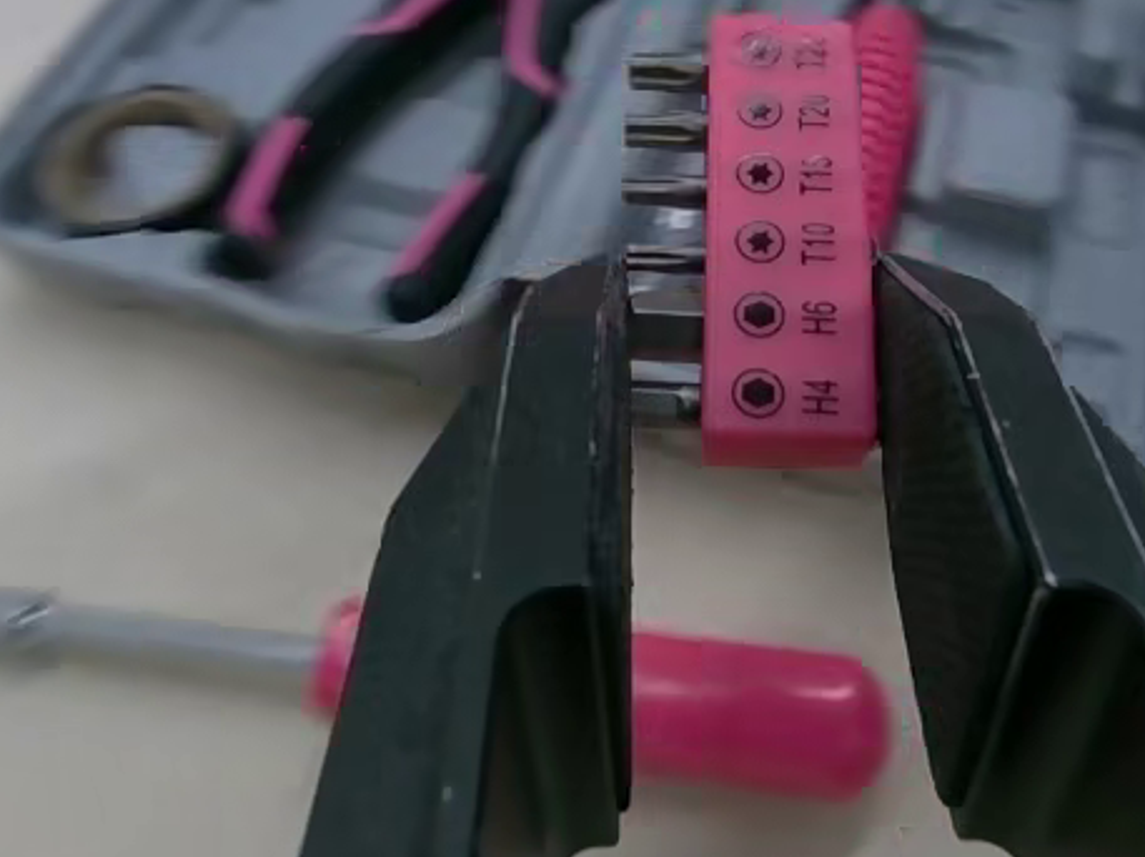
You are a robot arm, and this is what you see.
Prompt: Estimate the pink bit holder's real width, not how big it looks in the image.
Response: 0.6 in

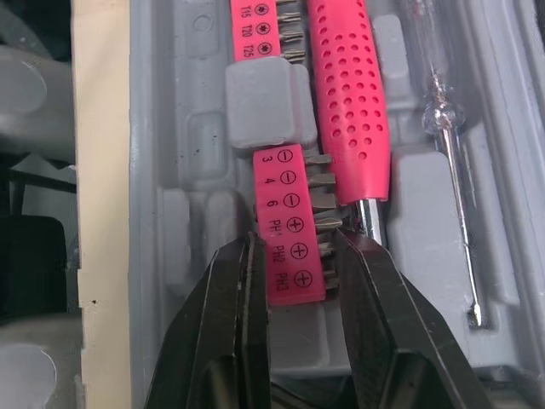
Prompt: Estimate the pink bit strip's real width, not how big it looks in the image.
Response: 0.6 in

